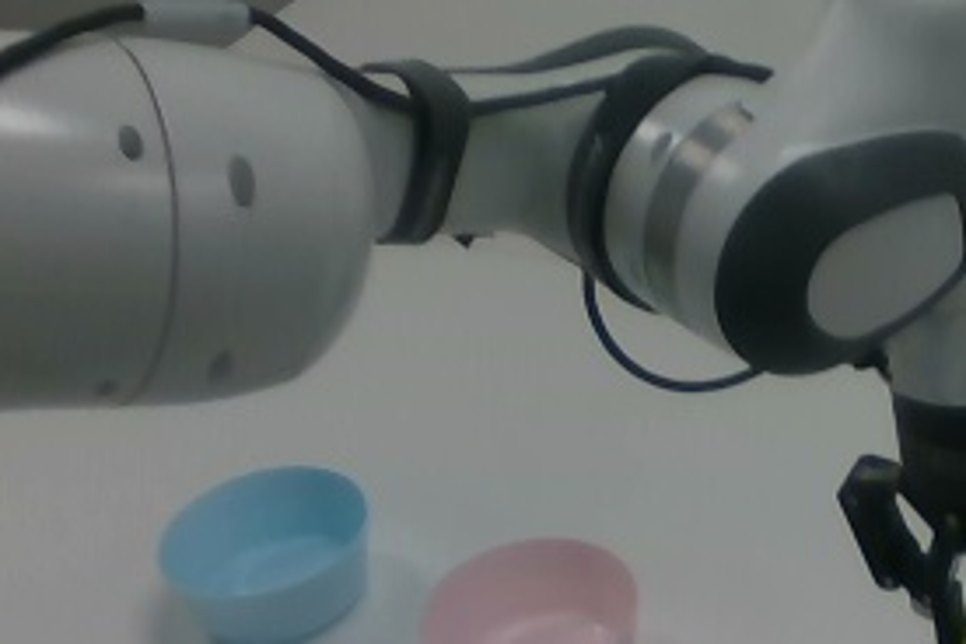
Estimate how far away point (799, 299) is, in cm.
74.3
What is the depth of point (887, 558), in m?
0.961
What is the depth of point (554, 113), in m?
0.806
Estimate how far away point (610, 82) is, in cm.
80.7
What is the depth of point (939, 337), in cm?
83.0
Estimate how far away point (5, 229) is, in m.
0.565
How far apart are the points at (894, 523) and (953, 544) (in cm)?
4.2
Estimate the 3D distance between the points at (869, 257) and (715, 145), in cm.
6.8
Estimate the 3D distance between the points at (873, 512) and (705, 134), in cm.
24.8
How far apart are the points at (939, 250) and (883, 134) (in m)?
0.047
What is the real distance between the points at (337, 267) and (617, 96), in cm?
20.3
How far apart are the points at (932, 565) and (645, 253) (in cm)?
24.6
